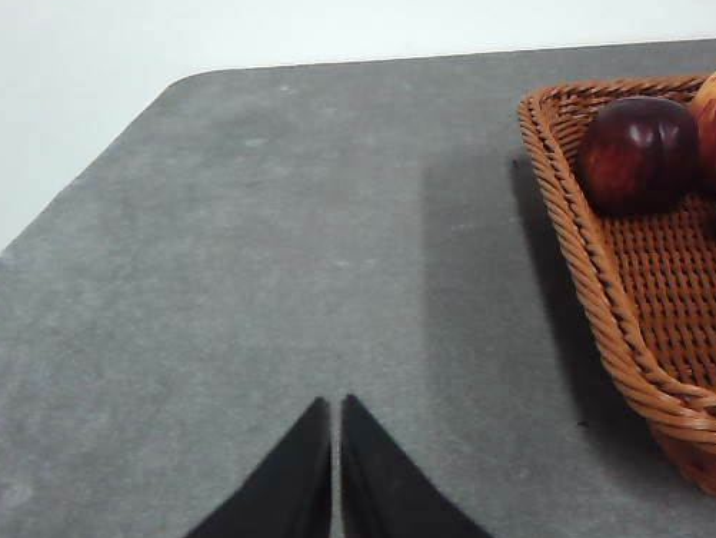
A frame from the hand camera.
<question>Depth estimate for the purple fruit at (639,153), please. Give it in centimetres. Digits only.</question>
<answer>34.3</answer>
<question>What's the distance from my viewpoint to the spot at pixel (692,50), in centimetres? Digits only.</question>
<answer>64.9</answer>
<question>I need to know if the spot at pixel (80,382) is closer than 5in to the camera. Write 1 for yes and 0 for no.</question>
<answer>0</answer>
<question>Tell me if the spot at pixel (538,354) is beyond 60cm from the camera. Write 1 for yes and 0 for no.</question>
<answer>0</answer>
